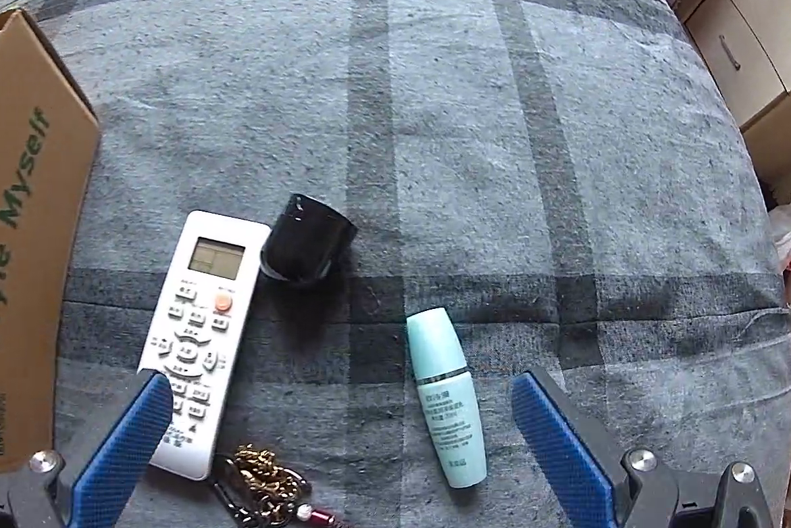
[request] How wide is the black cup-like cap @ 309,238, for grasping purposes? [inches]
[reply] 1.3 inches
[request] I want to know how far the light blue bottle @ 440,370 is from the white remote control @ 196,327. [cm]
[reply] 11.7 centimetres
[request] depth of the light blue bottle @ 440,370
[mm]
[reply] 181 millimetres
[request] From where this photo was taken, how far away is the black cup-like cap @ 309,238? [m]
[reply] 0.186 metres
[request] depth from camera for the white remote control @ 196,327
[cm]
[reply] 18.9 centimetres
